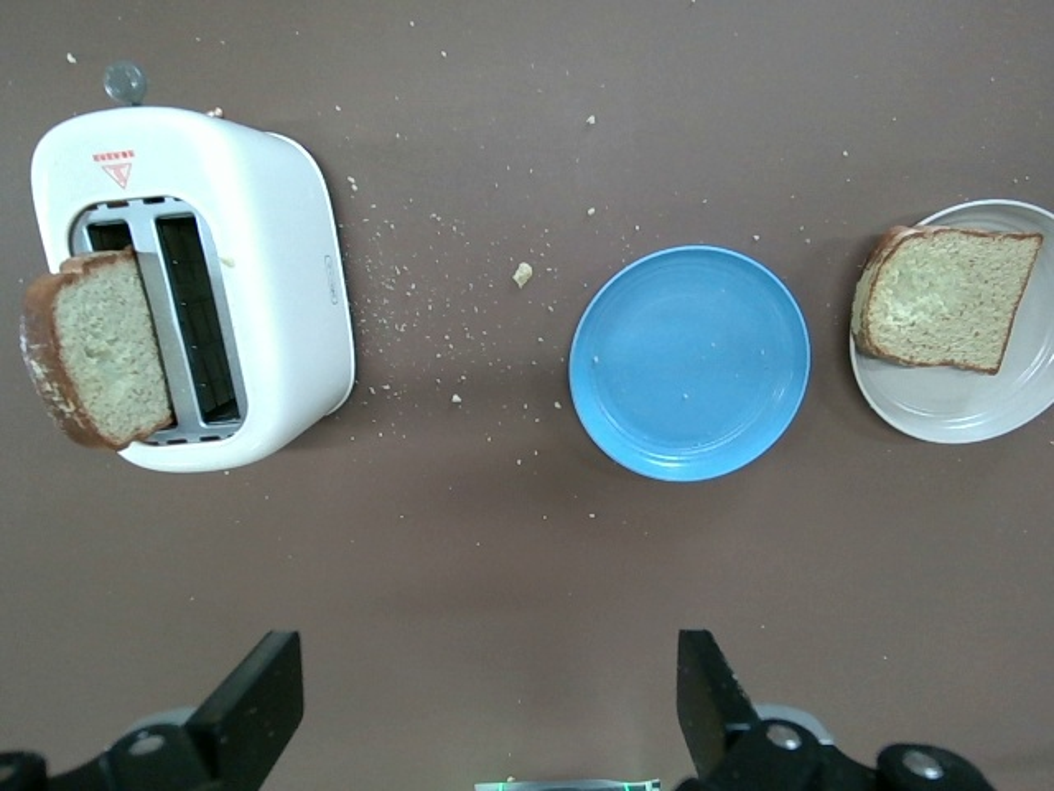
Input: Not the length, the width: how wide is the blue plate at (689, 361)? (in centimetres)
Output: 19.7 centimetres.
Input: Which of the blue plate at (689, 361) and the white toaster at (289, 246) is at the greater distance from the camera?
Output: The blue plate.
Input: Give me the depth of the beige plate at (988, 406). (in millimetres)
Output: 543 millimetres.
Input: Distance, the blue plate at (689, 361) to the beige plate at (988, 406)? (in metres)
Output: 0.262 metres.
